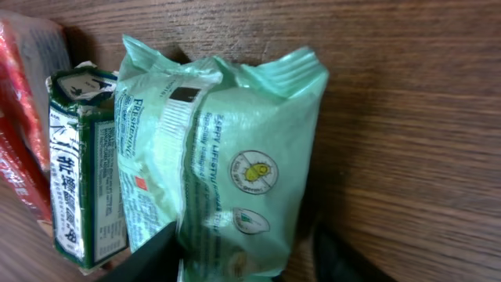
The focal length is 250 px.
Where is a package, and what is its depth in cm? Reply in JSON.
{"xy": [34, 54], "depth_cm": 11.4}
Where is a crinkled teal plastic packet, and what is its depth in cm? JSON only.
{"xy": [221, 183], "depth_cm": 7.4}
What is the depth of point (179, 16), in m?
0.100
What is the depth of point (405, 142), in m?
0.076
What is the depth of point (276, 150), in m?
0.070
